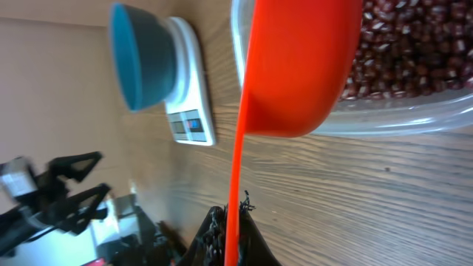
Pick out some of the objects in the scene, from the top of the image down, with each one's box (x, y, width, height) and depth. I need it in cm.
teal bowl: [109, 3, 68, 109]; 31.9 cm
white kitchen scale: [165, 17, 51, 129]; 41.2 cm
brown bean: [452, 23, 13, 15]; 11.3 cm
brown bean: [452, 39, 14, 16]; 11.2 cm
brown bean: [438, 41, 13, 13]; 11.8 cm
brown bean: [447, 56, 17, 13]; 11.3 cm
brown bean: [416, 64, 13, 12]; 12.4 cm
brown bean: [446, 67, 11, 12]; 11.4 cm
brown bean: [430, 69, 16, 10]; 11.9 cm
brown bean: [446, 80, 16, 10]; 11.3 cm
brown bean: [432, 80, 14, 12]; 11.7 cm
brown bean: [358, 83, 12, 15]; 15.2 cm
brown bean: [421, 86, 12, 10]; 12.1 cm
brown bean: [393, 91, 13, 7]; 13.1 cm
brown bean: [370, 92, 14, 8]; 14.4 cm

